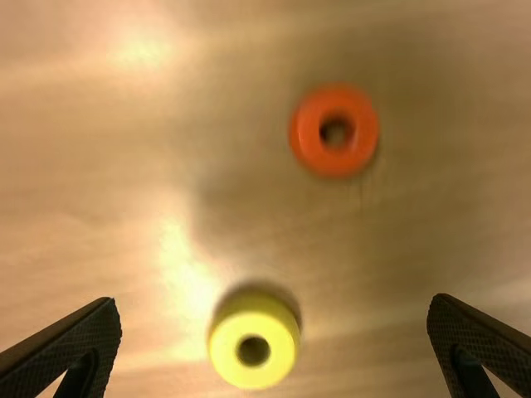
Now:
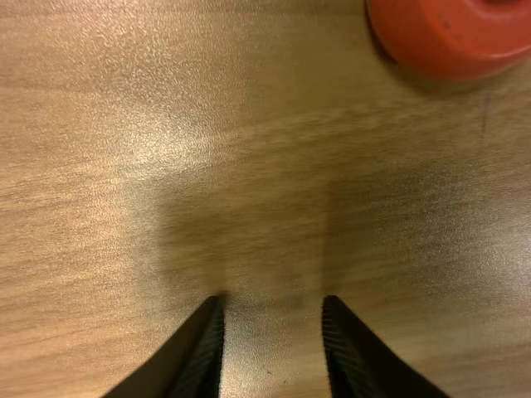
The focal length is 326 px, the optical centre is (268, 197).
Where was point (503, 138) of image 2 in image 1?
[374, 196]
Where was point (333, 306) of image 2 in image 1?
on the gripper
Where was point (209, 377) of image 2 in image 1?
on the gripper
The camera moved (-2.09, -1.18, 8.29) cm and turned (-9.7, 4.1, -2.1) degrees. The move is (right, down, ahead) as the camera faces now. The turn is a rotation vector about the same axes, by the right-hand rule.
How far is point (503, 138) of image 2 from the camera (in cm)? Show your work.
Same point in image 1: (374, 196)
Lens distortion: small
Corrected for the turn = (374, 196) rotated by (9.7, -4.1, 2.1) degrees = (351, 144)
Shift in x = 351 − 503 = -152 px
Pixels from centre = 351 − 268 = 83 px
Depth = (focal length × move right − pixels from centre × move ahead) / shift = (326 × (-2.09) − 83 × 8.29) / (-152) = (-681.34 − 688.07) / (-152) = -1369.41 / (-152) = 9.0 cm
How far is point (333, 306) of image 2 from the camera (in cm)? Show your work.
Same point in image 1: it moves with the camera, so can't triangulate
Depth by eye ≈ 7.8 cm
